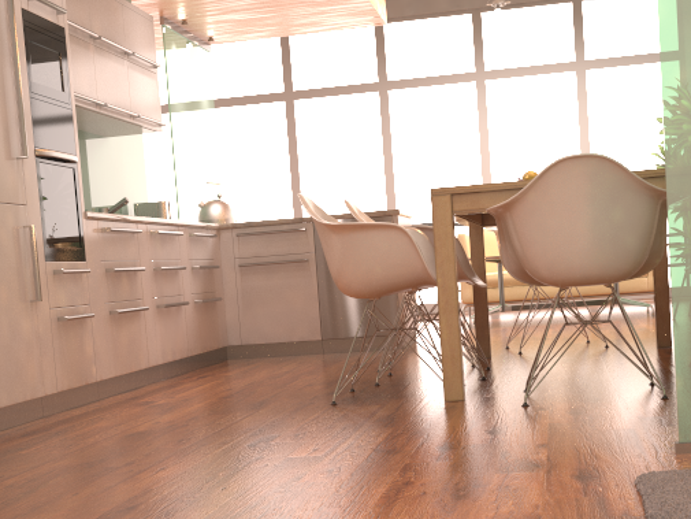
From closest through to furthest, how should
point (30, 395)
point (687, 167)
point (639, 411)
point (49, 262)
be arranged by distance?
point (687, 167) → point (639, 411) → point (30, 395) → point (49, 262)

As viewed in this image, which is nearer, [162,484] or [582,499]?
[582,499]

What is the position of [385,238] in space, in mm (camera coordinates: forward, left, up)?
(4731, -154, 76)

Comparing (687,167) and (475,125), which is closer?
(687,167)

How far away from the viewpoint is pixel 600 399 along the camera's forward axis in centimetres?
434

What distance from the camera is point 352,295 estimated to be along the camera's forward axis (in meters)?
4.90

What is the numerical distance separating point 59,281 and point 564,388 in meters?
2.26

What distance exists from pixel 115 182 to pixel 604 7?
6.40 metres

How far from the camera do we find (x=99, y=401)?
5639 mm

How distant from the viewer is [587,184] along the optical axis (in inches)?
165

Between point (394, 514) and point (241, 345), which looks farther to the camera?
point (241, 345)

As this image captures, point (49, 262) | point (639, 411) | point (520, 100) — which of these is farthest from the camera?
point (520, 100)

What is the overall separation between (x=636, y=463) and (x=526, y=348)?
414cm

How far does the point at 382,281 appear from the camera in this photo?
4798 millimetres

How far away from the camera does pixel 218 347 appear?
778 centimetres

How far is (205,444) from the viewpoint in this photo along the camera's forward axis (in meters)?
3.87

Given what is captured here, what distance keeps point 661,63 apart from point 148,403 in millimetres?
3082

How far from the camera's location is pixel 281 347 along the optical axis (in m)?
7.96

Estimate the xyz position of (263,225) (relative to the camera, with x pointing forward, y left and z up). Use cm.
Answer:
(796, 54, 22)

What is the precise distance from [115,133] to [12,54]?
2914 millimetres

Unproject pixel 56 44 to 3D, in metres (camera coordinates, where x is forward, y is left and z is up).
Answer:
(5.59, 1.31, 0.97)

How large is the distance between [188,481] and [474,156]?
9973 millimetres

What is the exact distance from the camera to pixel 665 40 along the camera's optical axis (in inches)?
121
